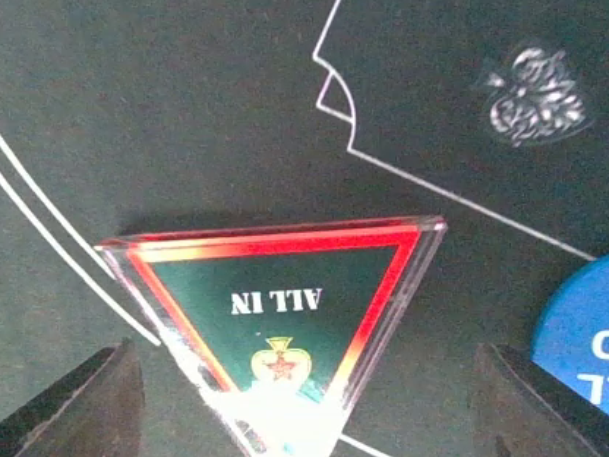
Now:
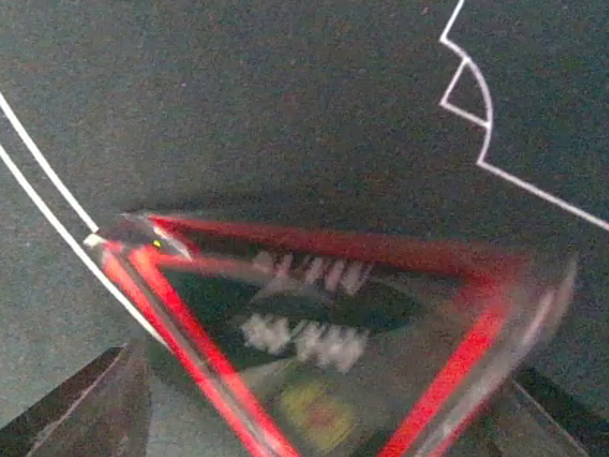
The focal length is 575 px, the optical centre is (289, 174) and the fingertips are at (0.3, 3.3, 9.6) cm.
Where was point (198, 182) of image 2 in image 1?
[139, 175]
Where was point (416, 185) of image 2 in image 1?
[302, 169]
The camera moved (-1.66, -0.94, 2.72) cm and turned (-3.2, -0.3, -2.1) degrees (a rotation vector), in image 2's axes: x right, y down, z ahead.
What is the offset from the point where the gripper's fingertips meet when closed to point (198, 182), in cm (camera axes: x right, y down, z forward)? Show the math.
Match in image 1: (139, 175)
Lens distortion: small
With the camera's turn undone = (139, 175) rotated by (3.2, 0.3, 2.1) degrees = (143, 137)
Parallax in x = 143 − 198 = -55 px
Pixels from centre = 143 − 289 = -146 px
Depth = (focal length × move right − pixels from centre × move ahead) / parallax = (575 × (-1.66) − (-146) × 2.72) / (-55) = (-954.5 − (-397.12)) / (-55) = -557.38 / (-55) = 10.1 cm
Right of the camera = (x − centre x) × depth / focal length = (198 − 289) × 10.1 / 575 = -1.6 cm
Down from the camera = (y − centre y) × depth / focal length = (182 − 174) × 10.1 / 575 = 0.1 cm
From the fingertips = (right, down, depth) − fingertips = (-1.6, 0.1, 10.1) − (0.3, 3.3, 9.6) = (-1.9, -3.2, 0.5) cm
Would the fingertips close on that exact spot? no
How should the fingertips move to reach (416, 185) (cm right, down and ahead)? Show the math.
Match in image 1: (302, 169)
Lens distortion: small
With the camera's turn undone = (302, 169) rotated by (3.2, 0.3, 2.1) degrees = (306, 137)
Parallax in x = 306 − 416 = -110 px
Pixels from centre = 306 − 289 = 17 px
Depth = (focal length × move right − pixels from centre × move ahead) / parallax = (575 × (-1.66) − 17 × 2.72) / (-110) = (-954.5 − 46.24) / (-110) = -1000.74 / (-110) = 9.1 cm
Right of the camera = (x − centre x) × depth / focal length = (416 − 289) × 9.1 / 575 = 2.0 cm
Down from the camera = (y − centre y) × depth / focal length = (185 − 174) × 9.1 / 575 = 0.2 cm
From the fingertips = (right, down, depth) − fingertips = (2.0, 0.2, 9.1) − (0.3, 3.3, 9.6) = (1.7, -3.1, -0.5) cm
Would the fingertips close on that exact spot? no
